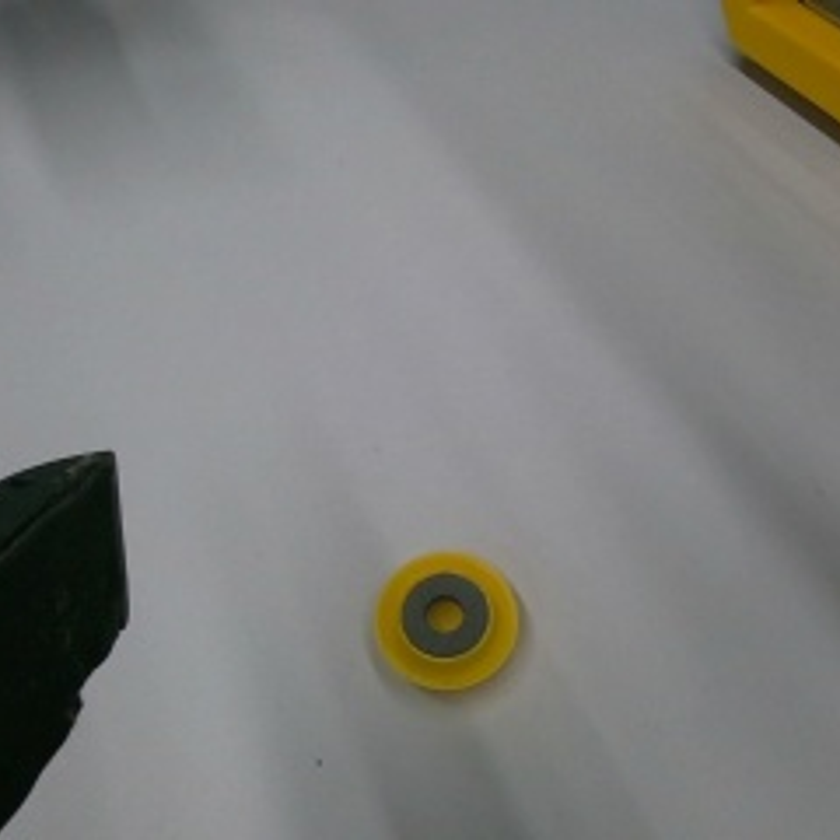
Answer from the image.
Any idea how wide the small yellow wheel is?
29 mm
